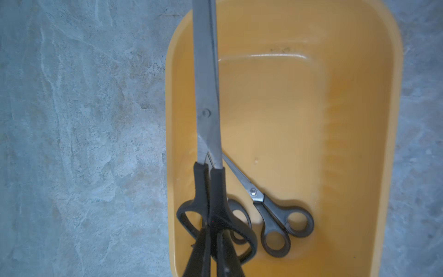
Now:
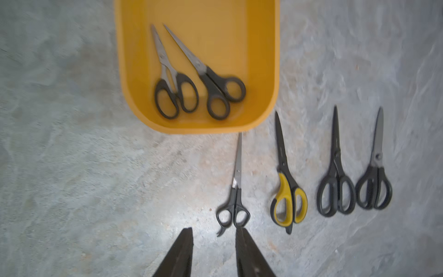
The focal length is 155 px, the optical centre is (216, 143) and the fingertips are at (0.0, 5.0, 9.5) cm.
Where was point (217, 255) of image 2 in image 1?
out of view
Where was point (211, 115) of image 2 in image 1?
[265, 249]
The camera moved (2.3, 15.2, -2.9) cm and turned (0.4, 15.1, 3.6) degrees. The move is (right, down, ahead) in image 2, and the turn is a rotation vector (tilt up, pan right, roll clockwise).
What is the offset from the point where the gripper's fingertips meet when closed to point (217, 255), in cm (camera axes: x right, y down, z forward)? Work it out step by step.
Match in image 1: out of view, so can't triangulate
Depth by eye: about 24.2 cm
Right of the camera: about 0.1 cm
Down from the camera: about 16.3 cm
From the fingertips = (right, down, depth) - fingertips = (0.1, 16.3, 24.2) - (0.0, 5.0, 9.5) = (0.1, 11.3, 14.7) cm
Is that point where the fingertips would close? no
